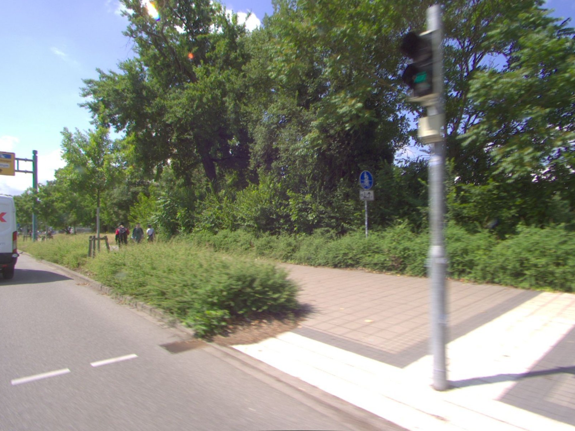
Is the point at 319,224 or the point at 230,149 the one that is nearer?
the point at 319,224

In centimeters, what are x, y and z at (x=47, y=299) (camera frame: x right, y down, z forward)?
(-515, 173, 773)

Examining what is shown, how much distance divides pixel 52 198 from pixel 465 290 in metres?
24.9

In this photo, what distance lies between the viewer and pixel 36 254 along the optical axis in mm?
20036

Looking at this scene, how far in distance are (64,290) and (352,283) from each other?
23.2 ft

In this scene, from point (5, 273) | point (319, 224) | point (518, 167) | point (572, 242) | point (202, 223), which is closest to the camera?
point (572, 242)

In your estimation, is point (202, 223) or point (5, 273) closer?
point (5, 273)

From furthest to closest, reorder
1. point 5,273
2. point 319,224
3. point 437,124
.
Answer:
point 319,224, point 5,273, point 437,124

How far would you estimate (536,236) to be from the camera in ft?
25.6

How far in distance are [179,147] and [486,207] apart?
71.3ft

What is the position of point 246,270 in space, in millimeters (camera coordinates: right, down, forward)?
(-664, 864, 5739)

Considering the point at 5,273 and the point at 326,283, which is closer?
the point at 326,283

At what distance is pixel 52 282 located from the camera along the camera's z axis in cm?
1021

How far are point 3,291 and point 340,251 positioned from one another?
9.02 m

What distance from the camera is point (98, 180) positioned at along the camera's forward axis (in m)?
12.8

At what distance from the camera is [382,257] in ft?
33.4

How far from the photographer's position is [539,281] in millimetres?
7381

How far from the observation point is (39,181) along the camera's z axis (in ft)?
79.8

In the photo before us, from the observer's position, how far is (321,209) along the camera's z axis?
1450cm

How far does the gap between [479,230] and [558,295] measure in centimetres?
246

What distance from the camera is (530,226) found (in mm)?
8948

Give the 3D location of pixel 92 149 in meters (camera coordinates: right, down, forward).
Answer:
(-7.28, -2.38, 13.50)

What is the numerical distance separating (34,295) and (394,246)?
9.01 meters
